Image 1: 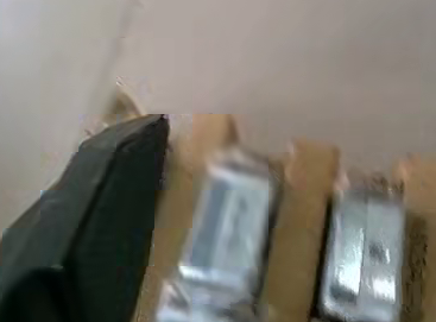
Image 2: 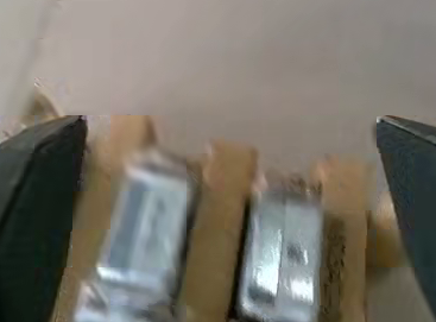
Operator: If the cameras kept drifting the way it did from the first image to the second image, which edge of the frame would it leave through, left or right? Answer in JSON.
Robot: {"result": "left"}
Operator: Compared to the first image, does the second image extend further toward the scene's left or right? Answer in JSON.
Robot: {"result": "right"}
